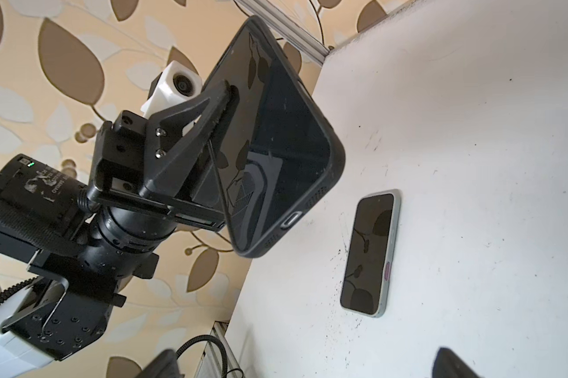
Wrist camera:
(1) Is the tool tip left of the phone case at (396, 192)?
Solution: yes
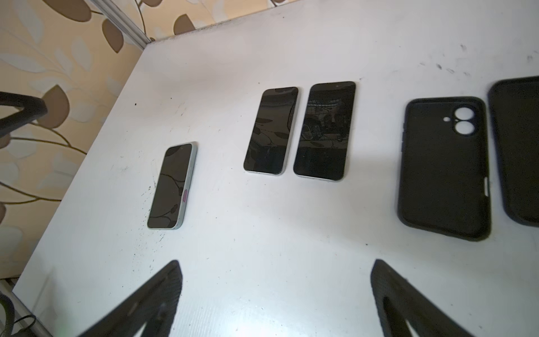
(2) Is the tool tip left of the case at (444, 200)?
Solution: yes
